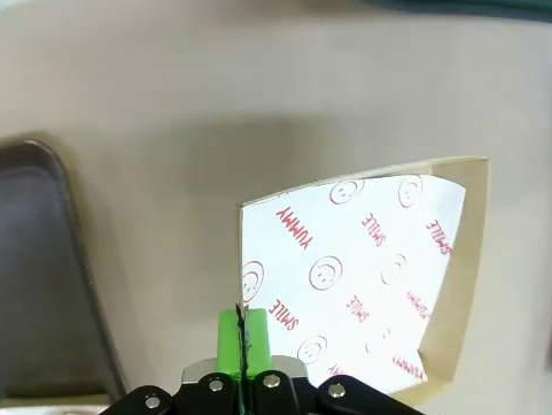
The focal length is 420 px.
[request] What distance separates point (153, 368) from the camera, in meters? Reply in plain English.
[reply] Point (153, 368) sits 0.330 m from the camera.
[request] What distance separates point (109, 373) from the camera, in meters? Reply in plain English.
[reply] Point (109, 373) sits 0.319 m from the camera.
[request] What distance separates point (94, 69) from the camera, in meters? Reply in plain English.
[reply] Point (94, 69) sits 0.266 m from the camera.
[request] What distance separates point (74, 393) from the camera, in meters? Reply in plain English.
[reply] Point (74, 393) sits 0.317 m from the camera.
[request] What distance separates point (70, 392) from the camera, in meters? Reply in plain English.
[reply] Point (70, 392) sits 0.316 m from the camera.
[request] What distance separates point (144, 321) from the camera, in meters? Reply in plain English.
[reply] Point (144, 321) sits 0.318 m from the camera.
